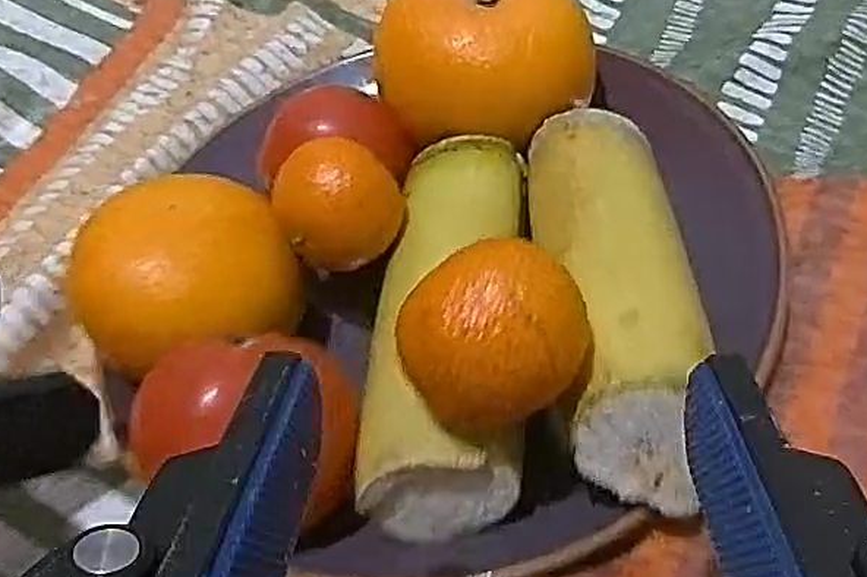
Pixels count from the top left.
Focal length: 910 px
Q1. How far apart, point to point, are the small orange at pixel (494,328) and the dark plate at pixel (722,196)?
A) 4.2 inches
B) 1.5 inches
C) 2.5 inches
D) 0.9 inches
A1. A

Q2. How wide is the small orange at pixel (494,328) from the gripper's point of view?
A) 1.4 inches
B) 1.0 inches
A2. A

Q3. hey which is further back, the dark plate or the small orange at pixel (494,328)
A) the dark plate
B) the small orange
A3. A

